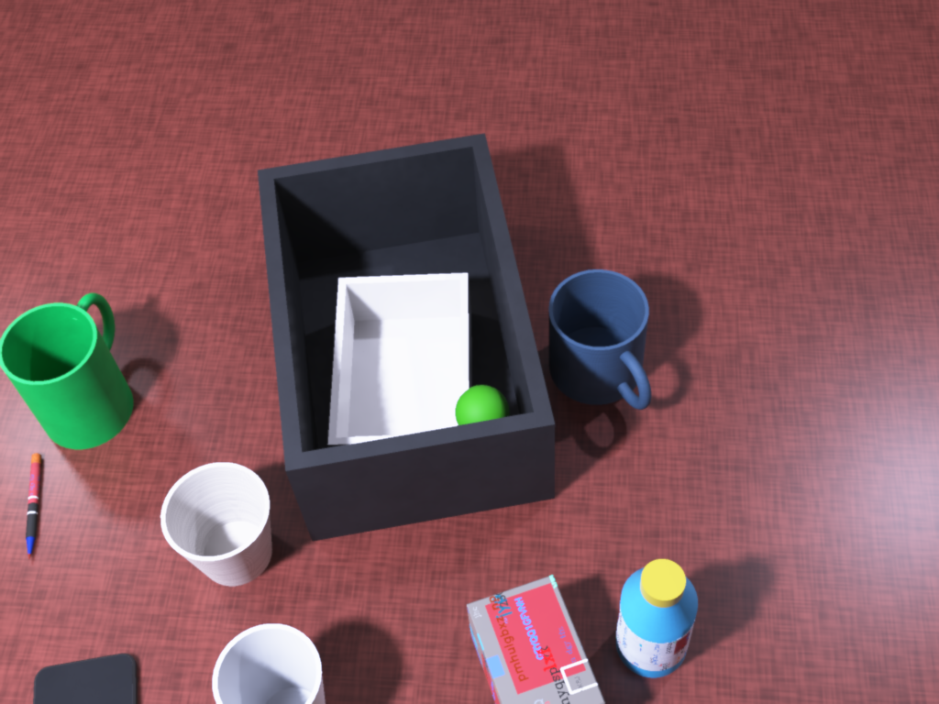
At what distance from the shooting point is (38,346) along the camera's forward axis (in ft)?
3.401

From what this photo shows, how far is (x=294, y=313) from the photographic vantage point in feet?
3.394

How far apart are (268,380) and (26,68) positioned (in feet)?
1.674

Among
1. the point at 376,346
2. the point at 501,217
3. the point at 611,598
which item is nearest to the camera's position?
the point at 611,598

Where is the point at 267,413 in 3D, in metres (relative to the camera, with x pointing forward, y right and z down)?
(1.061, -0.175, 0.054)

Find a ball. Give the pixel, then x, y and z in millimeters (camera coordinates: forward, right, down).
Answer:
(480,405), at (939, 9, 41)

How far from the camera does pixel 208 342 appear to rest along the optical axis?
110.7 cm

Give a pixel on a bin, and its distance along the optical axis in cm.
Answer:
(399, 356), 108.0 cm

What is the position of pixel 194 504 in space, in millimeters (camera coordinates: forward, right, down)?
(964, -216, 120)

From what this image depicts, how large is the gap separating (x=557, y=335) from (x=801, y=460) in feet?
0.746

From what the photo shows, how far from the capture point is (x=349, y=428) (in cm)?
104.2

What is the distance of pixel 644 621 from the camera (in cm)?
84.3

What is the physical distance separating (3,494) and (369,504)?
0.324 meters

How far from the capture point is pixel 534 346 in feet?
3.086

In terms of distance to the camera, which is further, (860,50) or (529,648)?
(860,50)

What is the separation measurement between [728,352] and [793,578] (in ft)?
0.702

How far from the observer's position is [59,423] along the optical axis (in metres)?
1.016

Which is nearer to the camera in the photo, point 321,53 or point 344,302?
point 344,302

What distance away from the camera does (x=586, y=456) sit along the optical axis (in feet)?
3.349
